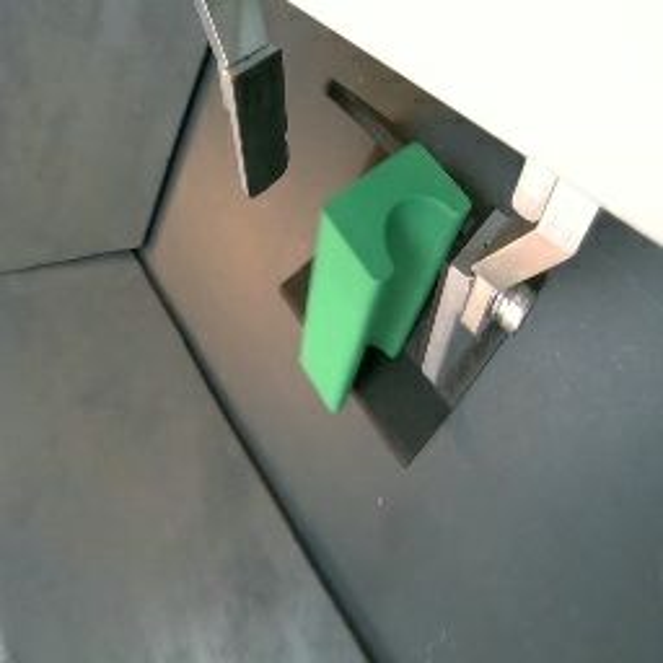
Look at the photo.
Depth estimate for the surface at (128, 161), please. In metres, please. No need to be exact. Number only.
0.37
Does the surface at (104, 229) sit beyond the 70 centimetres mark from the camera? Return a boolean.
False
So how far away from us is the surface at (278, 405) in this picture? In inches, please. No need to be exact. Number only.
13
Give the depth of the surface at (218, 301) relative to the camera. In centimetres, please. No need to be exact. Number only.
36
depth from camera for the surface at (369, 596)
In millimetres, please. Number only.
297
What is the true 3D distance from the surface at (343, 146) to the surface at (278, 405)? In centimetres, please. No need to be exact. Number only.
16
